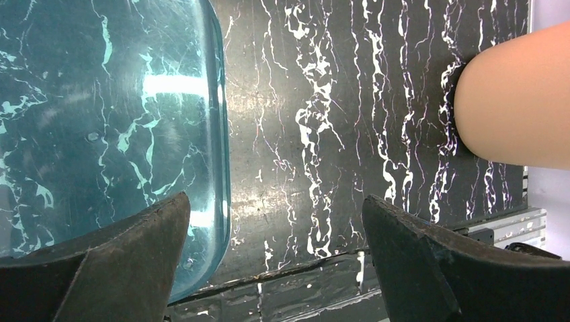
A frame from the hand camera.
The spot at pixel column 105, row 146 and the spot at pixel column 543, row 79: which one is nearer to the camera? The spot at pixel column 105, row 146, by the look of it.
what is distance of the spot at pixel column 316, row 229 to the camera Estimated at 41.6 cm.
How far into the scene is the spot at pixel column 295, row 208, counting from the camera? Estimated at 39.9 cm.
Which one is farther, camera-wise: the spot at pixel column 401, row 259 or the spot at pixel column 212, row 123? Looks like the spot at pixel column 212, row 123.
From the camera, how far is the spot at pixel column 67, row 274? It's 6.4 cm away.
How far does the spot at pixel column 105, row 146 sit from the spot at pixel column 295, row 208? Just about 24.0 cm.
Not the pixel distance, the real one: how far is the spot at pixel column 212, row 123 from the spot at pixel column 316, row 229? About 20.8 cm.
